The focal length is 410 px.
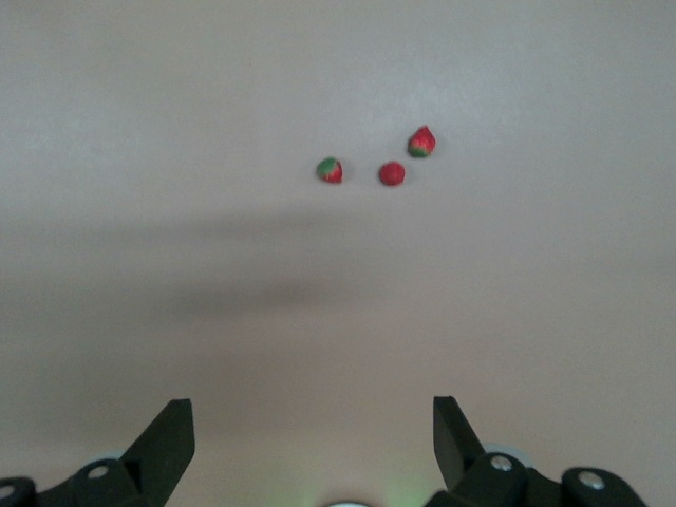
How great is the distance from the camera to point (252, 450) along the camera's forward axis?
646mm

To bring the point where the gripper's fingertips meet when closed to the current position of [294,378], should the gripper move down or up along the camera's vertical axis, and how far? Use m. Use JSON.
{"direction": "down", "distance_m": 0.126}

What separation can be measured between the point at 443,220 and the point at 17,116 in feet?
1.92

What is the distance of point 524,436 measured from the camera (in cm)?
61.8

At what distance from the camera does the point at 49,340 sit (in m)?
0.62

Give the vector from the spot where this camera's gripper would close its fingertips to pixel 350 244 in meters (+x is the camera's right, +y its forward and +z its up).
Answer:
(0.024, 0.398, 0.074)

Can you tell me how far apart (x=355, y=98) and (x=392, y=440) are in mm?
503

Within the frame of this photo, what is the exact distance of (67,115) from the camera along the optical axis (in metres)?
0.54

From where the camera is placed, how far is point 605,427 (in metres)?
0.61

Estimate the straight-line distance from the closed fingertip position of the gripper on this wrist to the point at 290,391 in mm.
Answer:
482

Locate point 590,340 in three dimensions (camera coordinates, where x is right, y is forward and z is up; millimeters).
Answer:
(356, 576, -122)

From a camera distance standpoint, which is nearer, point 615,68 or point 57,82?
point 615,68

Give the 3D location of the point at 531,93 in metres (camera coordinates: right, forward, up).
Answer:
(0.237, 0.504, 0.201)

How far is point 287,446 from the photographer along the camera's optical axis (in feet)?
2.10

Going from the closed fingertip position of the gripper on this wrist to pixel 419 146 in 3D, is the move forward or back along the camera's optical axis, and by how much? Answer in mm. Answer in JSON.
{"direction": "forward", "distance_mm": 344}

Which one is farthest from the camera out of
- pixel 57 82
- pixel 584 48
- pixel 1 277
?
pixel 1 277

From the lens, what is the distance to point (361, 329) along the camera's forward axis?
0.59m

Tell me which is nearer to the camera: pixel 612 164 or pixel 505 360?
pixel 612 164

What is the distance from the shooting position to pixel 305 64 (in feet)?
1.67

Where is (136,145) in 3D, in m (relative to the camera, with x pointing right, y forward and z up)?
(-0.273, 0.543, 0.147)

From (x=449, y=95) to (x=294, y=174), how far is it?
0.726ft

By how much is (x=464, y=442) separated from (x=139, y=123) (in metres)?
0.56

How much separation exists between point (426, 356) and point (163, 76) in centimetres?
52.1

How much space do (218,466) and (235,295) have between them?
29.6cm

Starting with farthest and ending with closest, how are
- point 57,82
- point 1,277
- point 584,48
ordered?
point 1,277 → point 57,82 → point 584,48

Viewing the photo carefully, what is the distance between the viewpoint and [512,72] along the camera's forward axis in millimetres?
499

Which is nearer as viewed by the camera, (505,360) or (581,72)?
(581,72)
